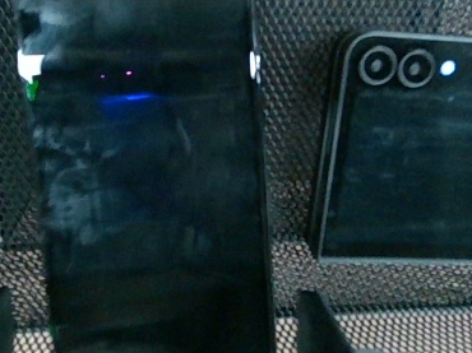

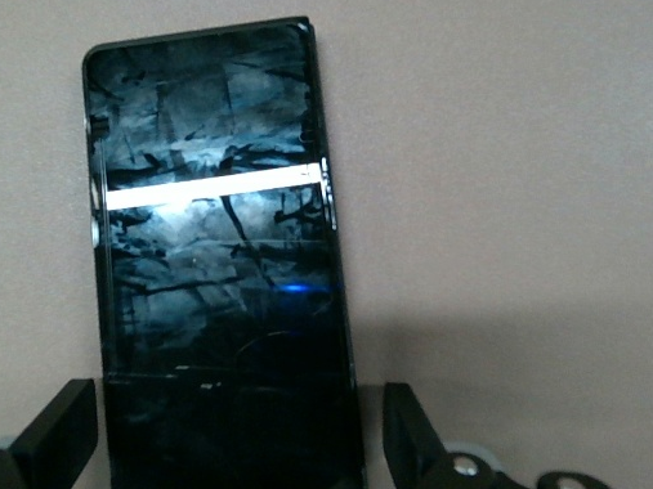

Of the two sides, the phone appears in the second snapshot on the left.
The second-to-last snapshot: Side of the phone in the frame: right.
